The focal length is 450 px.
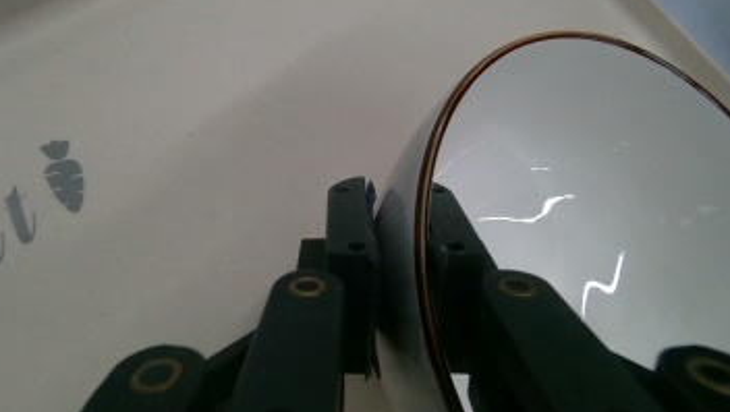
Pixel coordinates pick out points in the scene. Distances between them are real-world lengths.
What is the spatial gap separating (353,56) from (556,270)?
0.099 meters

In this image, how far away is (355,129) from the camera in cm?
15.2

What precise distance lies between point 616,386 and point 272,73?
4.99 inches

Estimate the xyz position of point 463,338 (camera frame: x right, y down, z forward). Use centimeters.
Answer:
(1.7, 2.3, 7.9)

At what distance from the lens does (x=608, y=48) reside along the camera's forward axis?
94 millimetres

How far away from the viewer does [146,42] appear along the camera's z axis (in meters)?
0.131

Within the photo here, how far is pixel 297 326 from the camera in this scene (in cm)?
6.4

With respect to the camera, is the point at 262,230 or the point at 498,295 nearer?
the point at 498,295

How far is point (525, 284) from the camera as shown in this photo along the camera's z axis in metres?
0.073

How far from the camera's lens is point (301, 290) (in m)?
0.072

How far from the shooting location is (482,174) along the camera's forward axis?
0.439ft

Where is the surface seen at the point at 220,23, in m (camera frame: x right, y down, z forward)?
(-0.047, -0.060, 0.142)

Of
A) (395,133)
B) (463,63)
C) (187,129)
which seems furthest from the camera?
(463,63)

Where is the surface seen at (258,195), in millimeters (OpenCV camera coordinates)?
(-32, -3, 131)

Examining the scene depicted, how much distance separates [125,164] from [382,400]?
9.6 cm

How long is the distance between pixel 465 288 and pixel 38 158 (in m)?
0.110

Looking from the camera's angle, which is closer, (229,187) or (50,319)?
(50,319)

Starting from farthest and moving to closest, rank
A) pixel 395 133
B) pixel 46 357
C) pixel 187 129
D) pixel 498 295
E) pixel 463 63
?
pixel 463 63
pixel 395 133
pixel 187 129
pixel 46 357
pixel 498 295

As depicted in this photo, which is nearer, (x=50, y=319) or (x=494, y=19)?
(x=50, y=319)

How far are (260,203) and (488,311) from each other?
81mm

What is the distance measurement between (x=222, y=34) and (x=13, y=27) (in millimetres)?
57

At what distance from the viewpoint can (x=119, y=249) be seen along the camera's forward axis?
113 millimetres

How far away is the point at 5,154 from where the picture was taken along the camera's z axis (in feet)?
0.353
